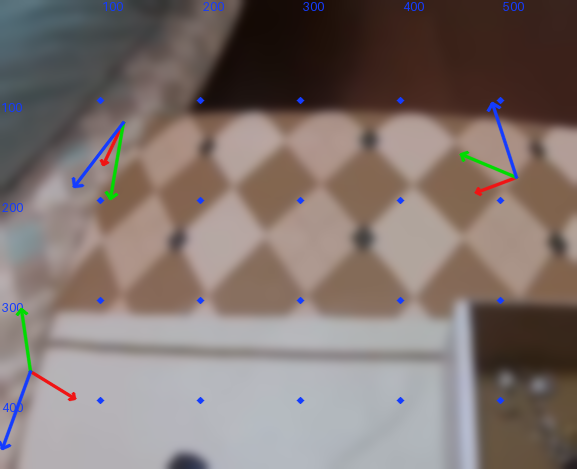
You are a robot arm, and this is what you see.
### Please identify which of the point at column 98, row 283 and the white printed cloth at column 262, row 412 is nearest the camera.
white printed cloth at column 262, row 412

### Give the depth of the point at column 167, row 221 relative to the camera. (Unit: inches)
12.8

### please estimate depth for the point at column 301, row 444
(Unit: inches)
8.8

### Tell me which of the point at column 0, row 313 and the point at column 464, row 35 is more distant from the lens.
point at column 464, row 35

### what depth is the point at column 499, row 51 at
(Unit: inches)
44.4

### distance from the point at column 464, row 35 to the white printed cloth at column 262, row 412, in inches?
48.4

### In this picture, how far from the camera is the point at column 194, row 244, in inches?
12.2

